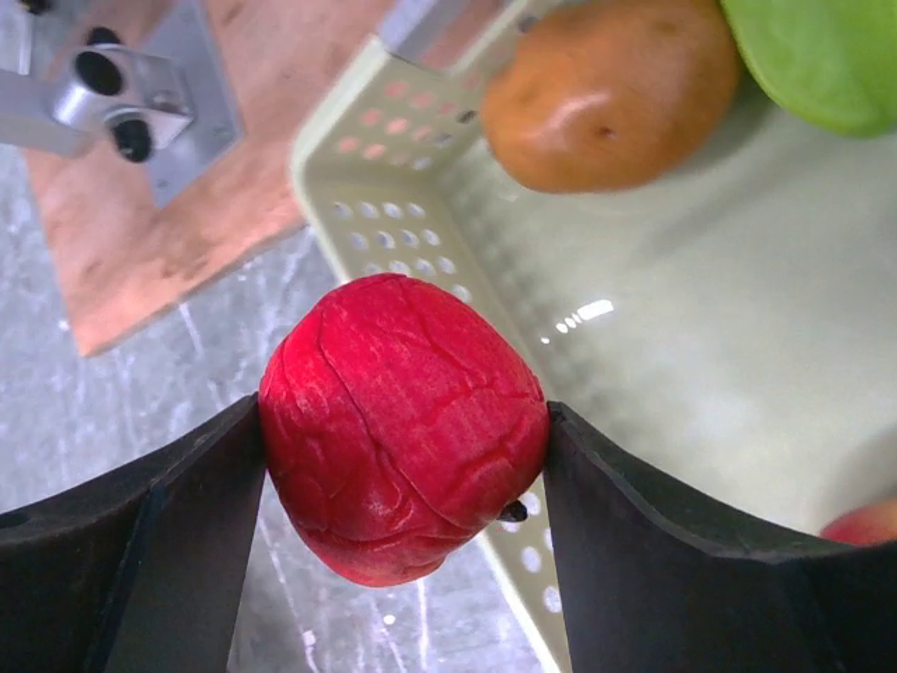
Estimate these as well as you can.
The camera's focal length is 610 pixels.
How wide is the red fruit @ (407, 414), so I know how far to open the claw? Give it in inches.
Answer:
2.3
